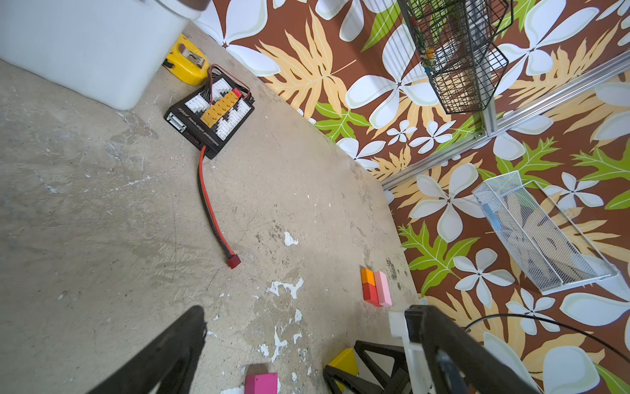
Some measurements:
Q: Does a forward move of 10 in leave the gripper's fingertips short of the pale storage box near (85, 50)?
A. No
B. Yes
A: A
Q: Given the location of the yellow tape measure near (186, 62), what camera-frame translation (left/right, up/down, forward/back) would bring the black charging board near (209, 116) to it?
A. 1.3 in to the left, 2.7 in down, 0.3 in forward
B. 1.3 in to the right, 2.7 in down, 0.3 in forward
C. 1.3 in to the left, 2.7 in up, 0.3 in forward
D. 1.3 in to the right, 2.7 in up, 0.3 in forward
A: C
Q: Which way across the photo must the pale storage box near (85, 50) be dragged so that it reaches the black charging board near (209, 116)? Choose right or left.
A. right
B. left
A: A
